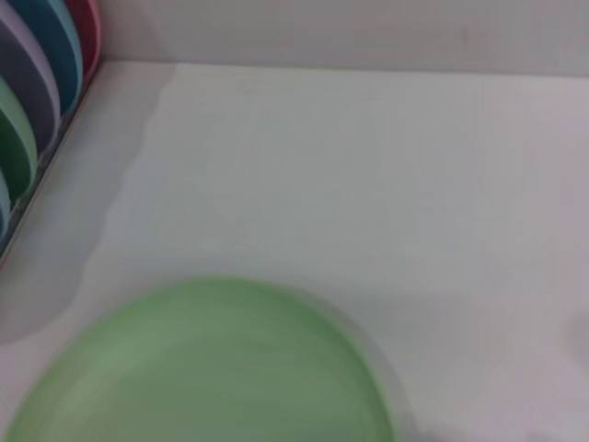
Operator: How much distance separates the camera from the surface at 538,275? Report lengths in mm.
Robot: 288 millimetres
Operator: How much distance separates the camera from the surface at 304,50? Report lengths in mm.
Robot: 390 millimetres
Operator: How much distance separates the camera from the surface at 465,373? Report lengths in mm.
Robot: 270 millimetres
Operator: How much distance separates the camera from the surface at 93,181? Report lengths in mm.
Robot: 398 millimetres
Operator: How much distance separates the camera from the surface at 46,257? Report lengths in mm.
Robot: 369 millimetres
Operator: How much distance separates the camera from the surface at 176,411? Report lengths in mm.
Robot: 290 millimetres
